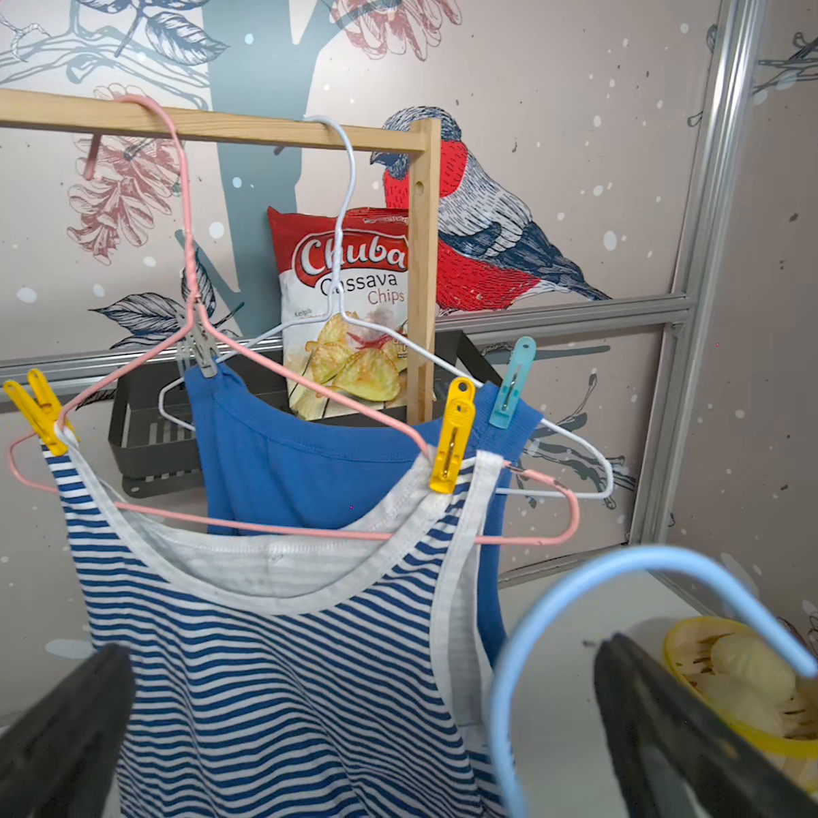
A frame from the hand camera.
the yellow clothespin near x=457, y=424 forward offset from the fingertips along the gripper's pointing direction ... 12.8 centimeters
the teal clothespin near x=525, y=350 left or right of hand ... right
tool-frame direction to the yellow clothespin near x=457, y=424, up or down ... down
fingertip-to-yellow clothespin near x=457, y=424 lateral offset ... right 4.8 centimeters
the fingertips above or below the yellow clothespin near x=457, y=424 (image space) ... below
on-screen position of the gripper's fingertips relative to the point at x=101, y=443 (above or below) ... below
